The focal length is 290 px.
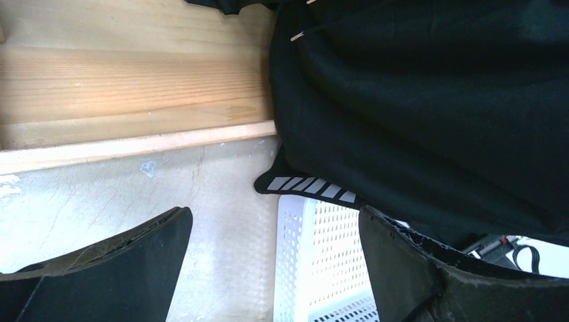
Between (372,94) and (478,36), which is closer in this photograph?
(478,36)

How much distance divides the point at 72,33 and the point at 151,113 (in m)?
0.090

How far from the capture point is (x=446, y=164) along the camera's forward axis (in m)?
0.189

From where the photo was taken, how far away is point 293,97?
0.957 feet

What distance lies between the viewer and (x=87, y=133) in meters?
0.260

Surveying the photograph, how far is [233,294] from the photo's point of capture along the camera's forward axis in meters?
0.366

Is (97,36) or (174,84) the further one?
(174,84)

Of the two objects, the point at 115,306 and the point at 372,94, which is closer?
the point at 115,306

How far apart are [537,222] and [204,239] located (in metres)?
0.301

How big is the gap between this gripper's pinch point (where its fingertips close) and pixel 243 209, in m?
0.224

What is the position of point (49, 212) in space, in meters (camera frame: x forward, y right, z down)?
(0.248, -0.208, 0.042)

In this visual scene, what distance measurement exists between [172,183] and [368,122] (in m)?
0.212

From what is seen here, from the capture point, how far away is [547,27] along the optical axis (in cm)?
13.5

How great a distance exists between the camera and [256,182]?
14.56 inches

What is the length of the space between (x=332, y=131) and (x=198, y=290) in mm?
242

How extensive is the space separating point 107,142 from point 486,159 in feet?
0.871

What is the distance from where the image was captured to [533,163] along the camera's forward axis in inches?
5.86

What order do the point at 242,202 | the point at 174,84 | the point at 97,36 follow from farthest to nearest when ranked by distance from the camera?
the point at 242,202
the point at 174,84
the point at 97,36

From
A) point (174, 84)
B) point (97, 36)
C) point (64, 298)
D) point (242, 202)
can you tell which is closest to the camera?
point (64, 298)

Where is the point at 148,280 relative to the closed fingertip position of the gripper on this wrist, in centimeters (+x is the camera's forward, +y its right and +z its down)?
(-4.6, -4.3, 1.7)

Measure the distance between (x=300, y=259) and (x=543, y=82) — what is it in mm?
292

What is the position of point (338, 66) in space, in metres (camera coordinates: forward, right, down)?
(0.233, 0.040, -0.079)

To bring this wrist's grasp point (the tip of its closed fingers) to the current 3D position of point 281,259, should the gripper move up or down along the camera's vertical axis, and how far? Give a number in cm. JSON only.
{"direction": "down", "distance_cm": 10.5}

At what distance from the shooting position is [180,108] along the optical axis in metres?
0.307

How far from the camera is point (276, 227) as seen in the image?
0.399 meters

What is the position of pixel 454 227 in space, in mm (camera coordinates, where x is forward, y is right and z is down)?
(201, 116, 45)

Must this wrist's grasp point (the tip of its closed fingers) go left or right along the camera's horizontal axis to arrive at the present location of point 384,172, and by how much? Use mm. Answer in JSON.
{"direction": "right", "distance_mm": 82}
